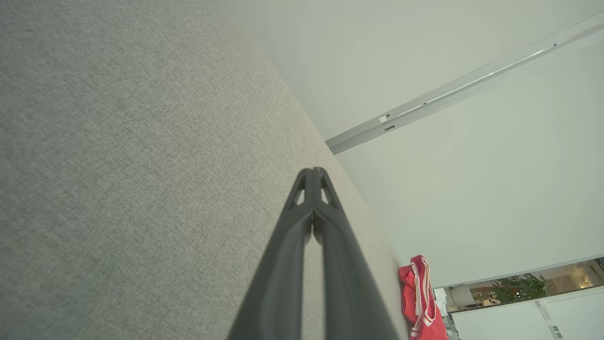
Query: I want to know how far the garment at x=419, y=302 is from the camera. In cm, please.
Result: Around 51.8 cm.
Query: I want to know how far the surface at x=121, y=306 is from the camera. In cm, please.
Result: Around 13.2 cm.
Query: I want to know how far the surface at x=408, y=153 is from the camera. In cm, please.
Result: Around 85.0 cm.
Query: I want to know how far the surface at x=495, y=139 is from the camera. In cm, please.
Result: Around 76.7 cm.
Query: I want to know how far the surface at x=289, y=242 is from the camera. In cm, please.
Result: Around 6.5 cm.
